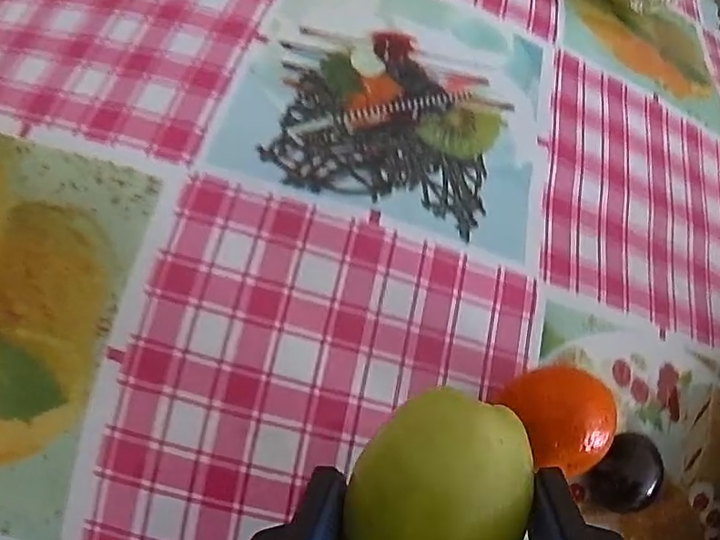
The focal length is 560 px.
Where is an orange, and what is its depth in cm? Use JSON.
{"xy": [564, 409], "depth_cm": 15.0}
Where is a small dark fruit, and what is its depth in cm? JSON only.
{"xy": [625, 479], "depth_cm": 17.0}
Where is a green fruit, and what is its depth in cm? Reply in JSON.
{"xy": [438, 499], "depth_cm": 10.3}
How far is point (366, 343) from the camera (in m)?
0.168
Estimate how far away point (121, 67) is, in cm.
15.7
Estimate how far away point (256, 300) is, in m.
0.158
